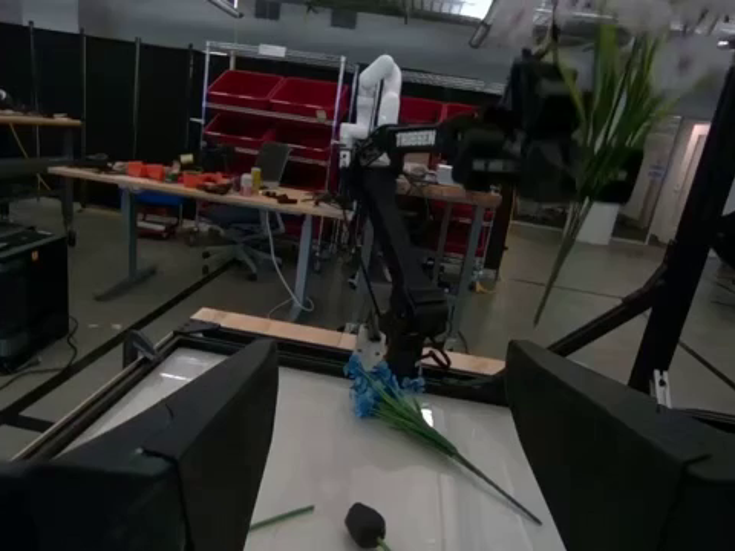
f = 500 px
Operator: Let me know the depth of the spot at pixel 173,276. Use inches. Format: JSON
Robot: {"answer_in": 143.8}
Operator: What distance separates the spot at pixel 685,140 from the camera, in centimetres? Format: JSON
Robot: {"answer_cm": 480.7}
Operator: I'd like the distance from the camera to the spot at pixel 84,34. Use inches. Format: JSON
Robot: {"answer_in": 166.3}
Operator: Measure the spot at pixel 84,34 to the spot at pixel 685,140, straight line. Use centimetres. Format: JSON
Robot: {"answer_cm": 558.4}
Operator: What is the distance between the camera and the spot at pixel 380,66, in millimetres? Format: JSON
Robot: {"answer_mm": 2509}
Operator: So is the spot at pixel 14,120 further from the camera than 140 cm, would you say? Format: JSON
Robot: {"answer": true}
